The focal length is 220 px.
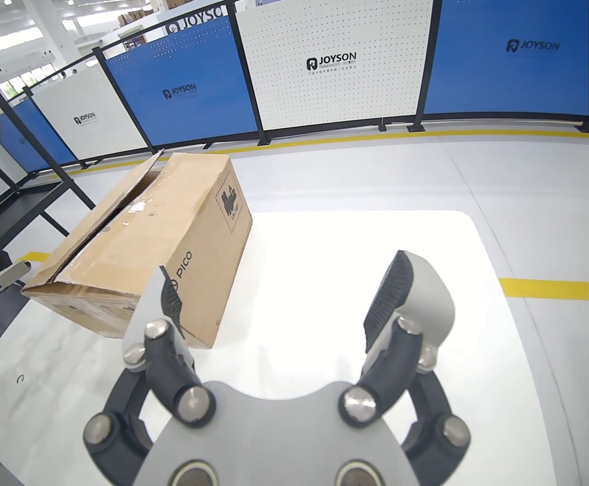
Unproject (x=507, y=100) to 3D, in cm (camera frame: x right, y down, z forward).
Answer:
(178.9, -120.6, 154.7)

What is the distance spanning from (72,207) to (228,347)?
270.6 centimetres

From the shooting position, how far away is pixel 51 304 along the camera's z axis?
12.19 inches

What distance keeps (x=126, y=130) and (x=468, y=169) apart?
333.5 cm

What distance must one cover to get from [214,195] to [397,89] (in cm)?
215.4

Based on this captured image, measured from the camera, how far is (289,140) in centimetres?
221.7

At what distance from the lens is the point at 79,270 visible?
0.873ft

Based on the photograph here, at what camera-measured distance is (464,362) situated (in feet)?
0.908

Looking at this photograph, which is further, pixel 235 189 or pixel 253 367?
pixel 235 189

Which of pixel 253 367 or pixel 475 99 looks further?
pixel 475 99

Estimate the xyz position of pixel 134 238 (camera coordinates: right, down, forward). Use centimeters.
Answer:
(-19.4, -1.5, 28.9)

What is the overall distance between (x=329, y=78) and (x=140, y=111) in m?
1.992

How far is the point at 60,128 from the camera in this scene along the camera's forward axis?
256.1cm

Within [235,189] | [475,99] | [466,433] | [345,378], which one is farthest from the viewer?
[475,99]

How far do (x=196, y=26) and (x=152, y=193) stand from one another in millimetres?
2271

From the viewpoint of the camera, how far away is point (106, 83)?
209.4cm

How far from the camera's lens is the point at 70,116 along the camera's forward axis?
2.421m

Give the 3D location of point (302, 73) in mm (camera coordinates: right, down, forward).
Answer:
(162, -1520, 1819)

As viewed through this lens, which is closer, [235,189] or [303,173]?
[235,189]

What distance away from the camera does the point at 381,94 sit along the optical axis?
1.793 meters

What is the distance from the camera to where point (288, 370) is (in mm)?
319

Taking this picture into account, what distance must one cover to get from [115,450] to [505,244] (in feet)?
4.953

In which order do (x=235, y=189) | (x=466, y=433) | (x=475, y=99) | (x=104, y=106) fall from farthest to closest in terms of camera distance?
(x=104, y=106) → (x=475, y=99) → (x=235, y=189) → (x=466, y=433)
